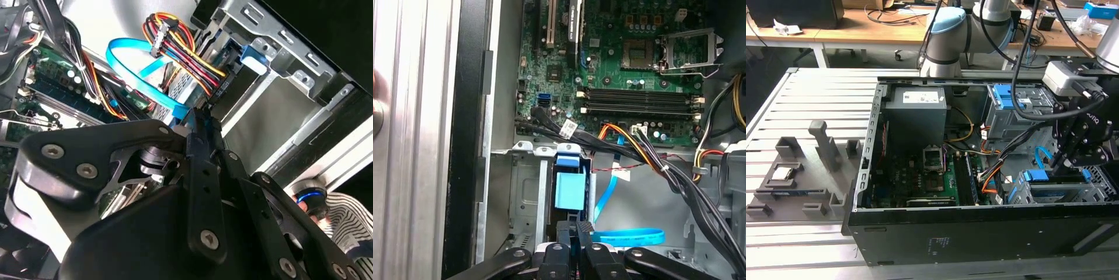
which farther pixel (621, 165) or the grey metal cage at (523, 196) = grey metal cage at (523, 196)
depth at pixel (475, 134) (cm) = 15.8
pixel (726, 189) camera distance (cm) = 24.3
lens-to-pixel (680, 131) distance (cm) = 30.1
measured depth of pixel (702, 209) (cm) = 20.9
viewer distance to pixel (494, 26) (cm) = 16.5
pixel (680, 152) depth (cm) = 30.8
